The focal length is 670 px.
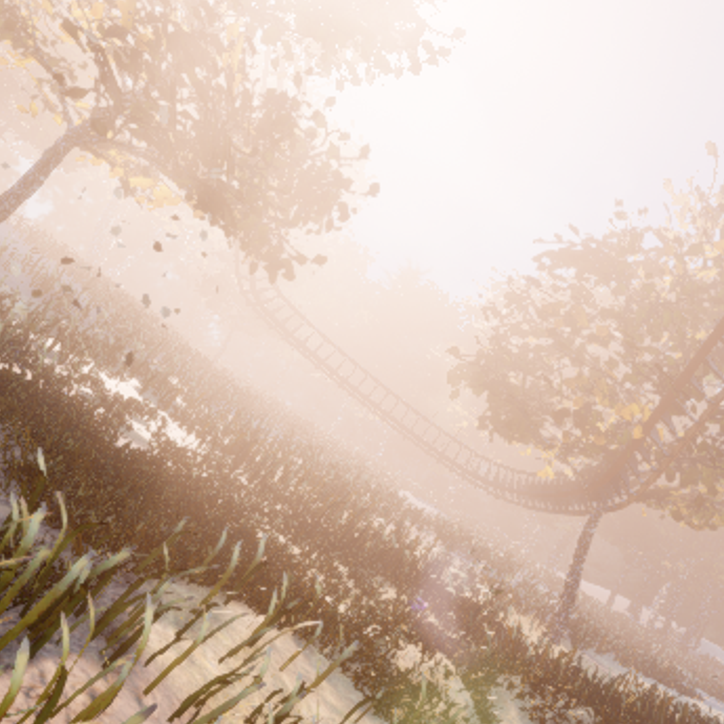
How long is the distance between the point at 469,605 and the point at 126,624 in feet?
56.3

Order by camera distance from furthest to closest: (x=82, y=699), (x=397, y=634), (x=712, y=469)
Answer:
1. (x=712, y=469)
2. (x=397, y=634)
3. (x=82, y=699)

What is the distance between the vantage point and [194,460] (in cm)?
1821

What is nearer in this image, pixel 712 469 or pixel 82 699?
pixel 82 699

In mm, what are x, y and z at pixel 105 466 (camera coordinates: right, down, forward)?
(-4396, 1955, 12289)

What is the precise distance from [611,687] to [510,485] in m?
24.2

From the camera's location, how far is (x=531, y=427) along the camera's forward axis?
27.0 metres

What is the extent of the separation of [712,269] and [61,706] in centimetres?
3614

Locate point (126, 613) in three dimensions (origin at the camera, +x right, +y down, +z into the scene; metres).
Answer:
(-2.61, 2.88, 7.58)

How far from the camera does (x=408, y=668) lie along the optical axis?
37.7 ft

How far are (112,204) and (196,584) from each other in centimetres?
5609

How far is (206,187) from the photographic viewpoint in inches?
786

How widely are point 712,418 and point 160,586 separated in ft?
68.9

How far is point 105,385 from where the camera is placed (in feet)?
73.5

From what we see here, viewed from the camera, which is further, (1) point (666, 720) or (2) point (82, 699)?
(1) point (666, 720)

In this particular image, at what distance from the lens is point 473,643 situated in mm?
18396

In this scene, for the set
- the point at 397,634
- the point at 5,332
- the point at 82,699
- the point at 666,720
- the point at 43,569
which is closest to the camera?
the point at 82,699

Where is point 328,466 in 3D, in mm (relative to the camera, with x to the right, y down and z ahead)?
(-1428, 5064, 31253)

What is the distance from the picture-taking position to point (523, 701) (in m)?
13.2

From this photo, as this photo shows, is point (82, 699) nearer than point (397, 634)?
Yes

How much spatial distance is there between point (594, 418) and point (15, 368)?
18370mm

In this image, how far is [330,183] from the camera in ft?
67.7

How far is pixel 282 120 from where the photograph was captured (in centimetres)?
1742
